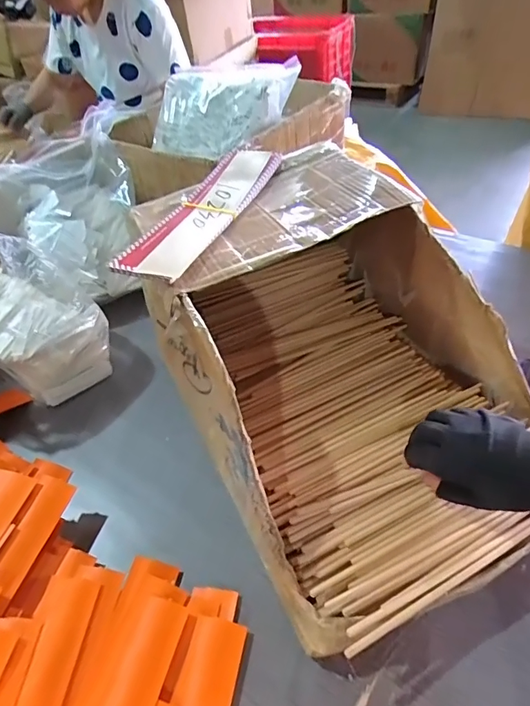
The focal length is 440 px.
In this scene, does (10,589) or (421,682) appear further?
(10,589)

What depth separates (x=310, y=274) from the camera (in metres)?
0.652

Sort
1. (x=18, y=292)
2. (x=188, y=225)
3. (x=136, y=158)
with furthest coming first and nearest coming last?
(x=136, y=158)
(x=18, y=292)
(x=188, y=225)

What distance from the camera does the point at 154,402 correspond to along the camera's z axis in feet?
1.960

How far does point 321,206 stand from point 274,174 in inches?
4.29

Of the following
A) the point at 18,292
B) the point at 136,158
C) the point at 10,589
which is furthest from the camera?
the point at 136,158

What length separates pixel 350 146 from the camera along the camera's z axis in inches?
44.80

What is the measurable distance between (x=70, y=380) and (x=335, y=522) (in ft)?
1.328

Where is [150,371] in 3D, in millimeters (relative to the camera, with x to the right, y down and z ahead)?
(-164, 26, 640)

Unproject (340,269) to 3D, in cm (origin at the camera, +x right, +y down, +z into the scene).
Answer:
(11.3, -12.5, 66.4)

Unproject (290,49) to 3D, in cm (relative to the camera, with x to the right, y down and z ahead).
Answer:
(12.1, -142.5, 208.2)

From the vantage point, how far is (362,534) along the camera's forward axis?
0.394 meters

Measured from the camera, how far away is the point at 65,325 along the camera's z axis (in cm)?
57.2

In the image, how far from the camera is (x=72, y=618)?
0.387 meters

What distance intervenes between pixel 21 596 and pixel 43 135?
2079 mm

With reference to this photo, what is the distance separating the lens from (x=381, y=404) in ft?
1.662

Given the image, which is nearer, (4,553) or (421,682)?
(421,682)

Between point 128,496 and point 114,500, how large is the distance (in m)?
0.018

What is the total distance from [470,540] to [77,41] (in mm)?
1557

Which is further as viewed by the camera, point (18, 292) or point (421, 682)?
point (18, 292)

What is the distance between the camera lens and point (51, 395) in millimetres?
592

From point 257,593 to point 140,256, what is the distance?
34.5cm

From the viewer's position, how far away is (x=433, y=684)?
14.06 inches
